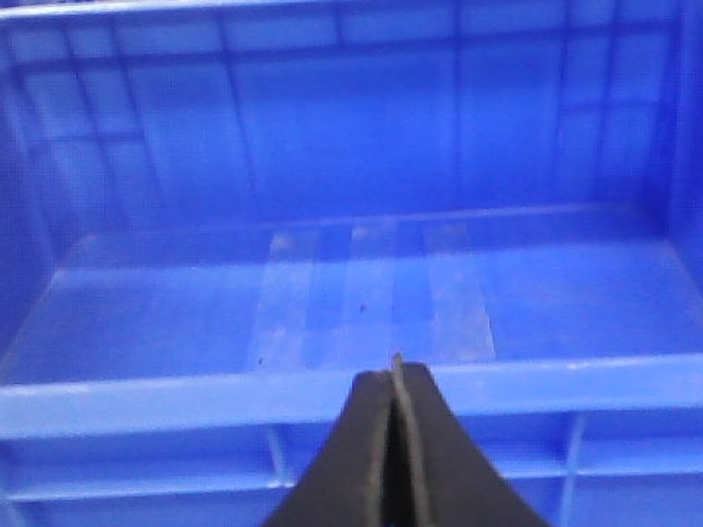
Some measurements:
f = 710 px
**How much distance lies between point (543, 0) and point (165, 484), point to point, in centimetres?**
About 34.4 centimeters.

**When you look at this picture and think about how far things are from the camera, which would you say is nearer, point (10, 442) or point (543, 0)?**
Point (10, 442).

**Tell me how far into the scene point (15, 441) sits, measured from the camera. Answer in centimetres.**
About 16.5 centimeters.

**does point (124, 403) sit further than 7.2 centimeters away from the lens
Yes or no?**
Yes.

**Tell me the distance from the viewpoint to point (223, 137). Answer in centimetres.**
About 46.0 centimeters.

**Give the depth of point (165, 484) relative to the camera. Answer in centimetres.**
About 17.0 centimeters.

